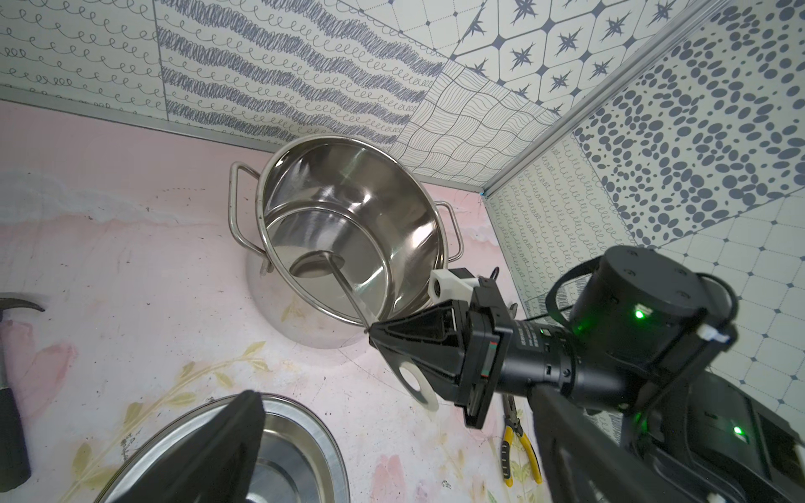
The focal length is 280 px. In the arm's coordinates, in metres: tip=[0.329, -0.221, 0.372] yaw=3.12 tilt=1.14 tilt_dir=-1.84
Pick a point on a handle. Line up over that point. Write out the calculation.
Handle: at (233, 210)
Where the gripper would land: (261, 441)
Offset right in the picture ≈ -0.092 m
Offset up in the picture ≈ 0.166 m
Picture right, in the arm's axes = (cos(yaw), sin(yaw)) = (cos(3.12), sin(3.12)) = (-1.000, 0.022)
Picture up, in the arm's axes = (-sin(yaw), cos(yaw)) = (-0.022, -1.000)
Move = offset right × picture right + offset up × picture up = -0.092 × (-1.000, 0.022) + 0.166 × (-0.022, -1.000) = (0.088, -0.168) m
Target = tip + move = (0.329, -0.221) + (0.088, -0.168) = (0.417, -0.389) m
Length of the move = √(0.088² + (-0.168)²) = 0.190 m
Lined up to begin with (within 0.02 m)? 0.190 ≥ 0.02, so no
